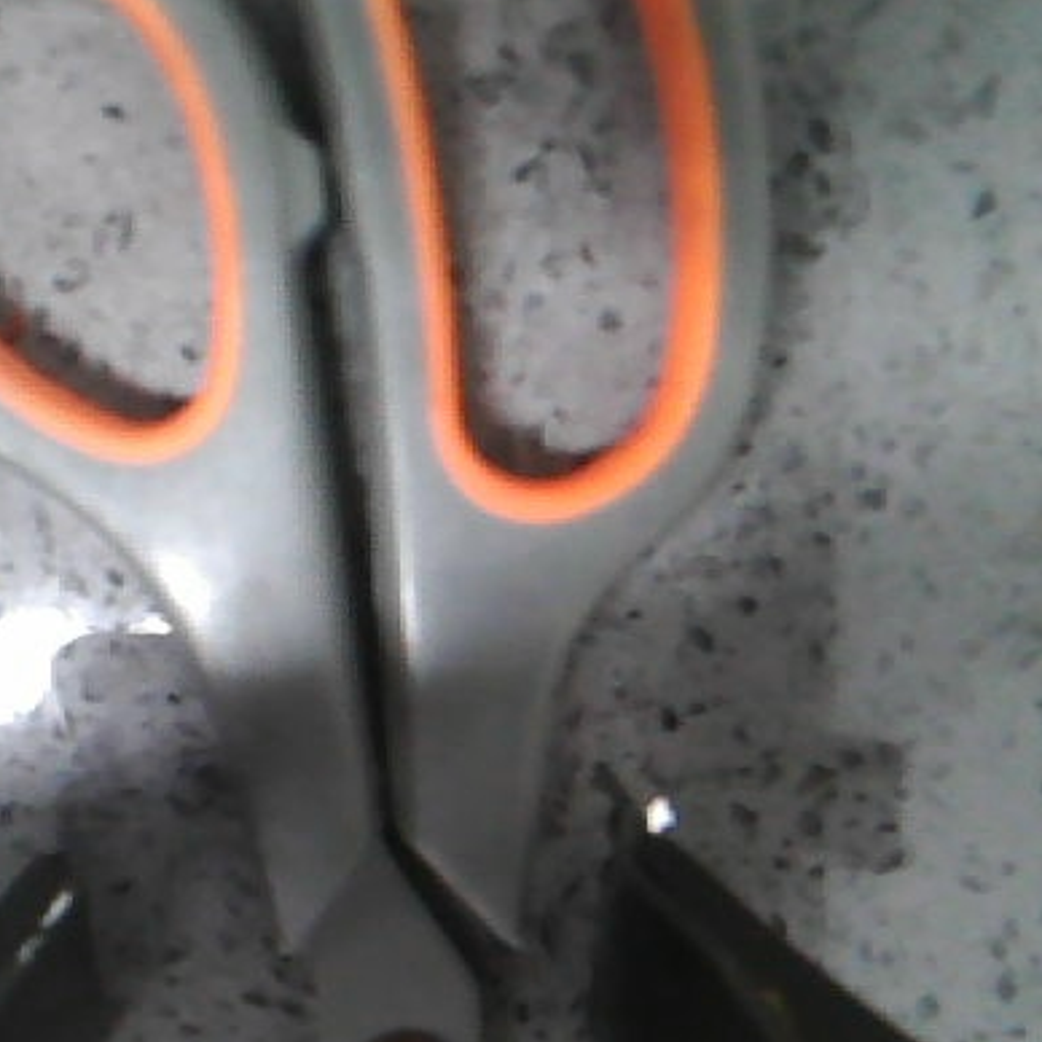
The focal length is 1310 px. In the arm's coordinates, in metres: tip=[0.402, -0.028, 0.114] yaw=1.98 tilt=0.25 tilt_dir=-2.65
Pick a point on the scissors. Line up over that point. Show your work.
Scissors: pixel (385, 659)
Where the gripper would land: (375, 947)
Gap right in the picture: about 0.002 m
Gap up in the picture: about 0.027 m
Picture right, in the arm's axes = (cos(yaw), sin(yaw)) = (cos(1.98), sin(1.98)) = (-0.398, 0.917)
Picture up, in the arm's axes = (-sin(yaw), cos(yaw)) = (-0.917, -0.398)
Move = gap right * picture right + gap up * picture up = 0.002 * (-0.398, 0.917) + 0.027 * (-0.917, -0.398) = (-0.026, -0.009) m
Goal = tip + move = (0.402, -0.028) + (-0.026, -0.009) = (0.376, -0.037) m
Length of the move = sqrt((-0.026)^2 + (-0.009)^2) = 0.028 m
Lined up to begin with (within 0.02 m)? 0.028 >= 0.02, so no
